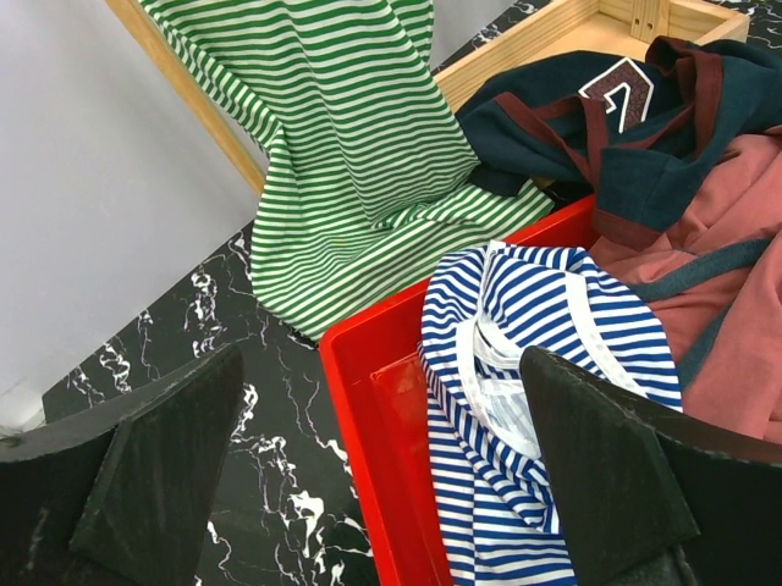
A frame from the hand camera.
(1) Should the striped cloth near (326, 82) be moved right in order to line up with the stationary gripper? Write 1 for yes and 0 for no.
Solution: 1
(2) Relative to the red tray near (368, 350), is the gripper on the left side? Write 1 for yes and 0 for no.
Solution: 0
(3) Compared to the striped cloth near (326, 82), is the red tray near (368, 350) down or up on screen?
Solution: down
